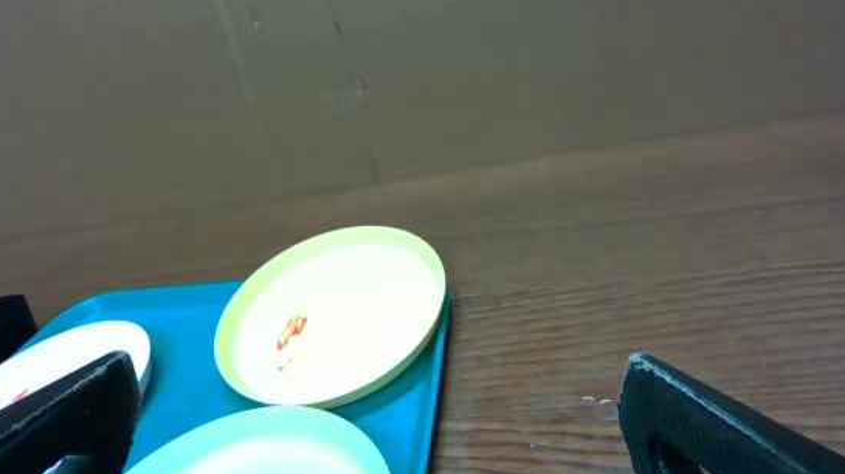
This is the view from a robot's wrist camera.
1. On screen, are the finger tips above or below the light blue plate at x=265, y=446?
above
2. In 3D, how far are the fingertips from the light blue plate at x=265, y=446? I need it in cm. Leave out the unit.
24.9
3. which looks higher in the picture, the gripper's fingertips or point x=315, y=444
the gripper's fingertips
